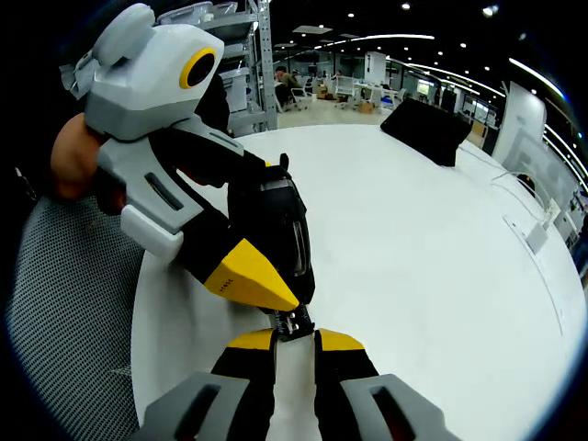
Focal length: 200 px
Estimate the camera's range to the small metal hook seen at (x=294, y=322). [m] approx. 0.127 metres
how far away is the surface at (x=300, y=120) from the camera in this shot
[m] approx. 2.895 metres
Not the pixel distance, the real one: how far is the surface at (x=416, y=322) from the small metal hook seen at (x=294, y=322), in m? approx. 0.103 metres
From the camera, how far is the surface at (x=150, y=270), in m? approx. 0.179 metres
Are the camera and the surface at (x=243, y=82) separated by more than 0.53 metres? yes
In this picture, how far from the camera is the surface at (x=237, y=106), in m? approx. 1.086 metres
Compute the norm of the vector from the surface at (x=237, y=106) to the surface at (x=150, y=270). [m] approx. 1.309 metres
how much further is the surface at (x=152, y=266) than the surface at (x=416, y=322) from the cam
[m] approx. 0.055 metres
